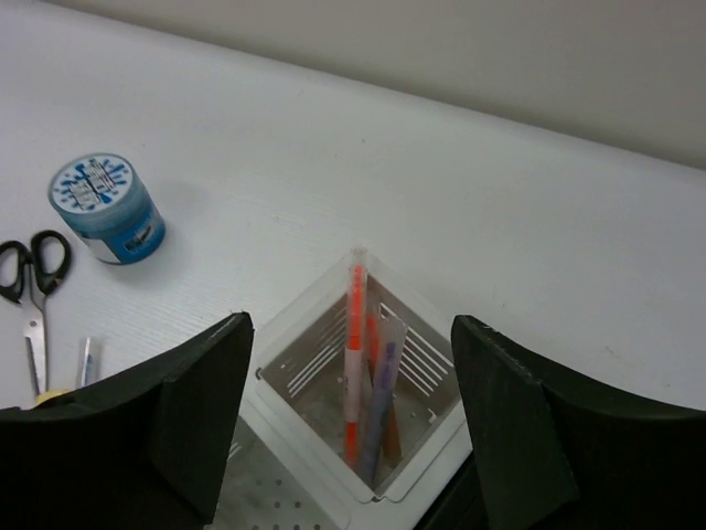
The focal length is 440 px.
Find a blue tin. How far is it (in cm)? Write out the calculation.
Position in the image: (99, 193)
Edge pixels: (72, 161), (148, 255)
Apparent span = √((148 − 72)² + (255 − 161)²) = 121 px
True span ≈ 9.3 cm
Distance from the camera = focal length × true span / apparent span = 440 × 9.3 / 121 = 33.8 cm
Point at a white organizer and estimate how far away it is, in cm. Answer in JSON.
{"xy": [278, 497], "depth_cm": 26.4}
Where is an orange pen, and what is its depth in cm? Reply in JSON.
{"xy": [359, 271], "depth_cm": 21.3}
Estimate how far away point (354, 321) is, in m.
0.22
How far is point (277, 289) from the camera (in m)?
0.36
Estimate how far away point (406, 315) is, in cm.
22.2
